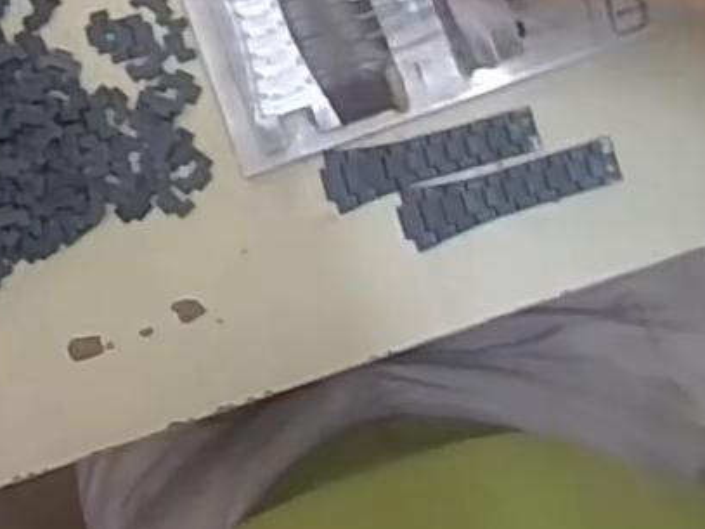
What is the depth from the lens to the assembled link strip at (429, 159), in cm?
42.3
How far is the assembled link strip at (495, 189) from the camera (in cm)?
41.7
